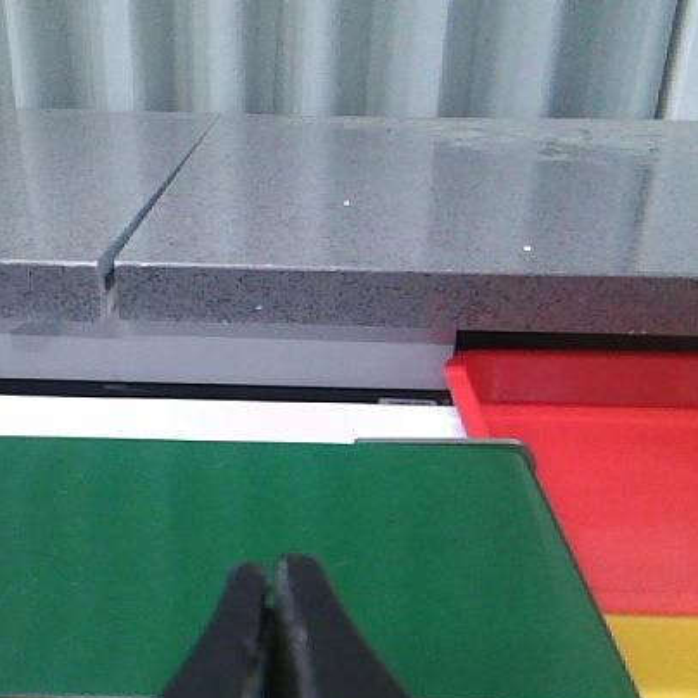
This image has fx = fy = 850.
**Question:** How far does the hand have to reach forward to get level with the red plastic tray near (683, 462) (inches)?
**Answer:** Approximately 14.0 inches.

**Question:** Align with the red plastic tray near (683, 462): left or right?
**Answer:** Right.

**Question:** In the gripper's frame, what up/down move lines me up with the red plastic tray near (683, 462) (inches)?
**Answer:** 5.5 inches down.

